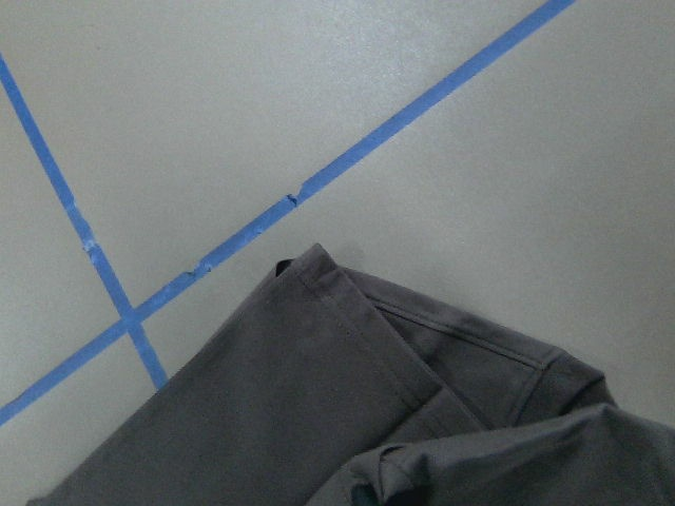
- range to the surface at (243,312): 285 mm
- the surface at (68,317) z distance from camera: 314 mm
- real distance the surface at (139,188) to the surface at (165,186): 19 mm
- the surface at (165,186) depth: 316 mm
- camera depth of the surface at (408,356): 260 mm
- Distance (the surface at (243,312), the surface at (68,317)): 122 mm
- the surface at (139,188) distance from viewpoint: 320 mm
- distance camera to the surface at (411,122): 286 mm
